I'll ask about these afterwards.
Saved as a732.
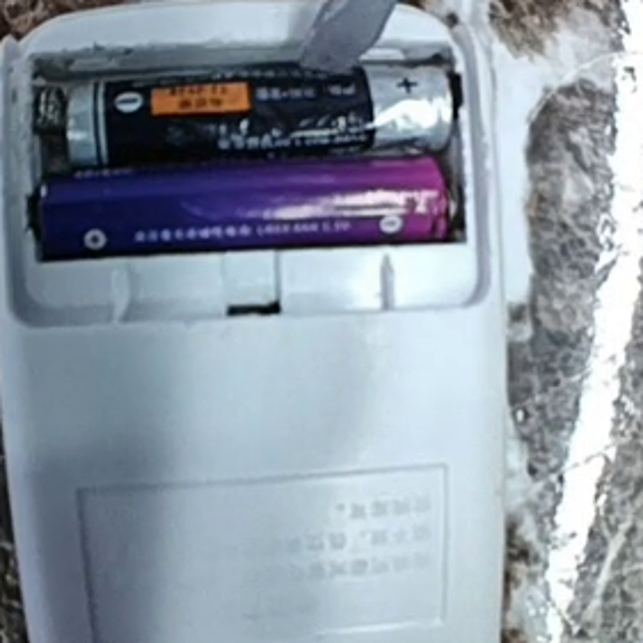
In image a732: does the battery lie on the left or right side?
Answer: Left.
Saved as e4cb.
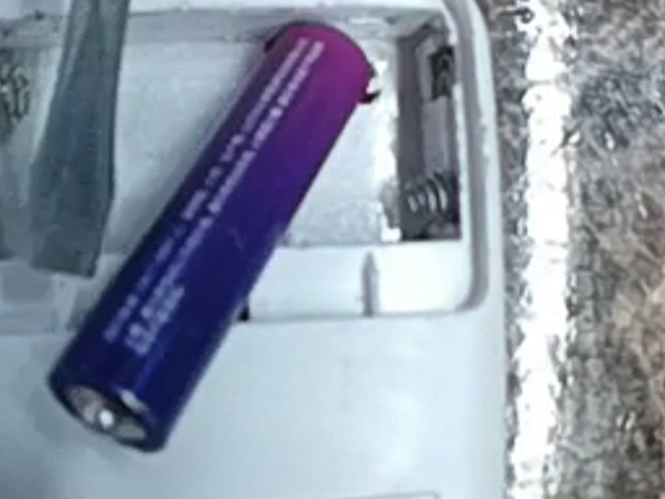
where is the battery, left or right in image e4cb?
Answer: Left.
